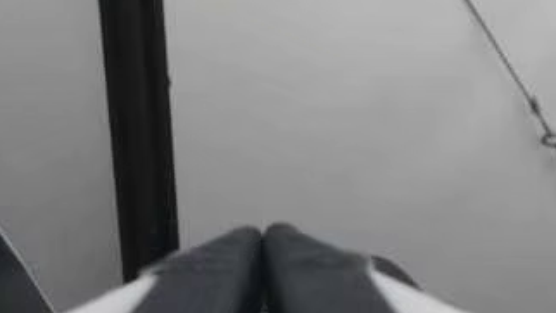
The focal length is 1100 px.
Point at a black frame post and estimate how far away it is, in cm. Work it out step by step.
Location: (126, 35)
Edge pixels: (103, 36), (165, 31)
Apparent size = sqrt((165 - 103)**2 + (36 - 31)**2) = 62 px
Real size ~ 2.6 cm
Distance = focal length * real size / apparent size = 1100 * 2.6 / 62 = 46.1 cm
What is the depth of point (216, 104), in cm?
49.5
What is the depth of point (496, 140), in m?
0.671
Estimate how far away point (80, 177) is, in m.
0.456
